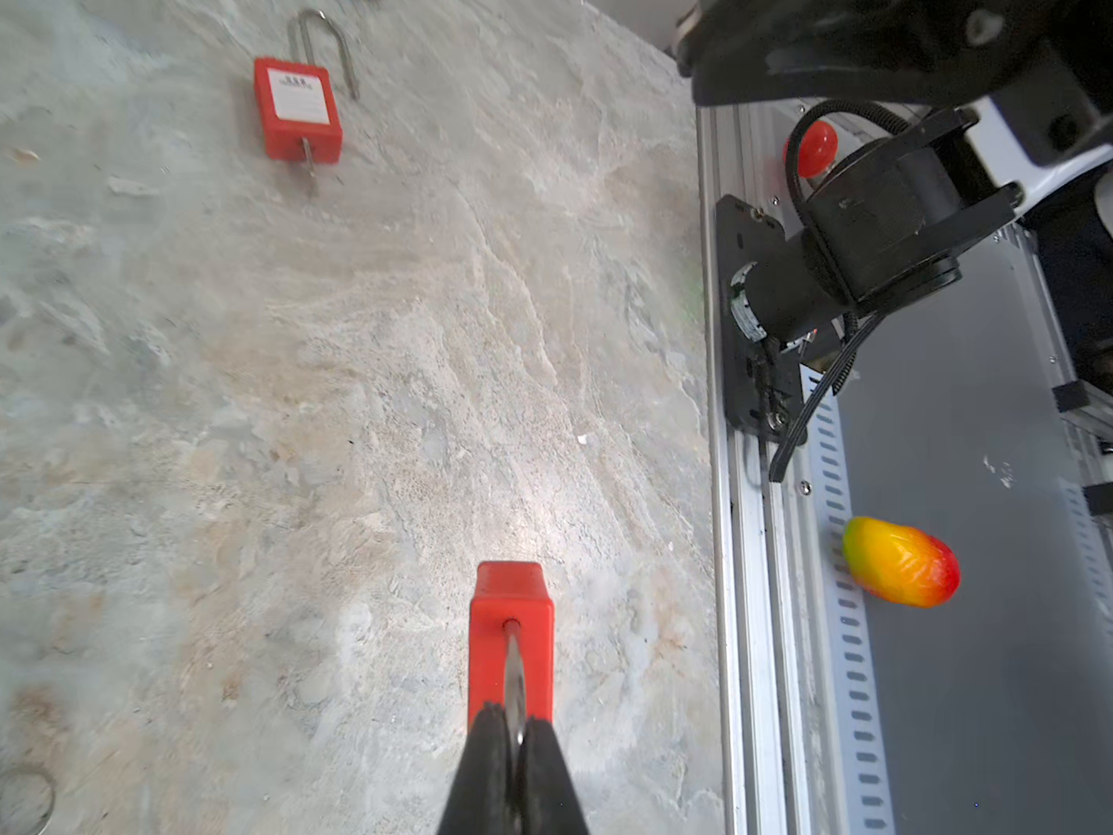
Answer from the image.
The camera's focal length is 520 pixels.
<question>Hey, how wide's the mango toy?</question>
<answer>Approximately 1.9 inches.</answer>
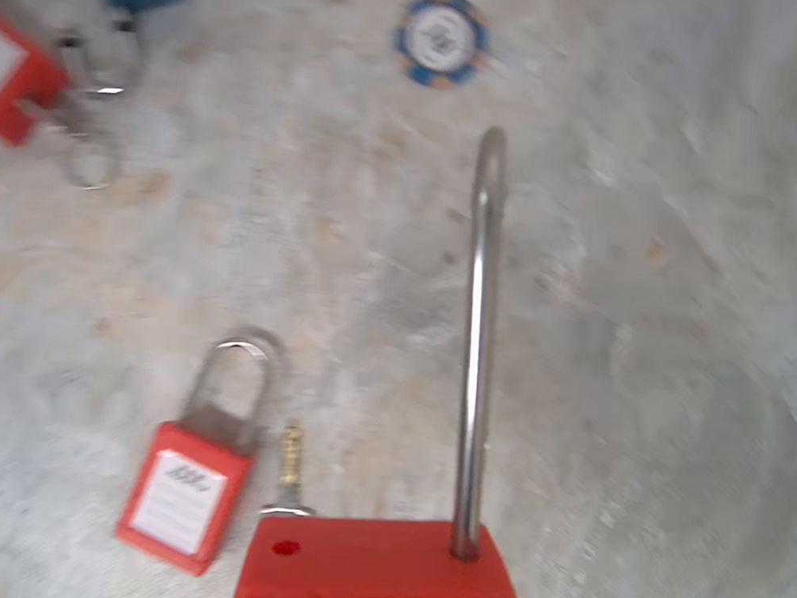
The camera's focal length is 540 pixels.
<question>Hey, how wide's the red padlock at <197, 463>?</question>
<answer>Approximately 1.5 inches.</answer>
